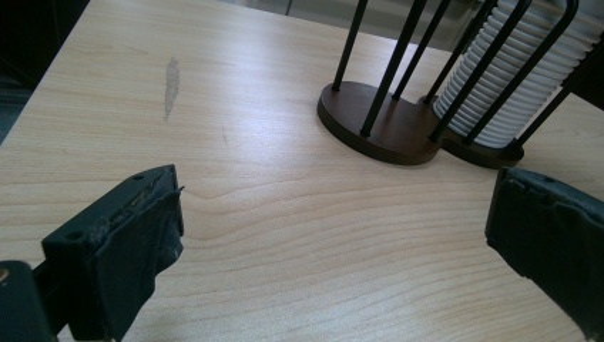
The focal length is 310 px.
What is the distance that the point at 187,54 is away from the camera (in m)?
0.27

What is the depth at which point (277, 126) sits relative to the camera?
225 mm

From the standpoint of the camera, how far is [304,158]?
0.672ft

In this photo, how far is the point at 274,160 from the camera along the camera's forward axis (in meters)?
0.20

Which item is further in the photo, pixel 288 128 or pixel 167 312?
pixel 288 128

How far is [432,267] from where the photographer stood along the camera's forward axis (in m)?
0.16

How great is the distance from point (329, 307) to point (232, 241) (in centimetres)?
5.2

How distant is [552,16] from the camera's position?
0.21 m

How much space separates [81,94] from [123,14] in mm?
151

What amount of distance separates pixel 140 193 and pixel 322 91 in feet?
0.70

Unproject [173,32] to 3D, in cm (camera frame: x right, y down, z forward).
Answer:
(-12.5, -13.5, 29.9)

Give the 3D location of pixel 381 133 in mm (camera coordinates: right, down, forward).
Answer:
(60, -29, 235)

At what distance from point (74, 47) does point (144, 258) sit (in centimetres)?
23.6

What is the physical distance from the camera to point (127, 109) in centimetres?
19.3

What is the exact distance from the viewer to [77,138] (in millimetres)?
163

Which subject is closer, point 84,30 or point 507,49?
point 507,49

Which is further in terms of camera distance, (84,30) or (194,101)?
(84,30)
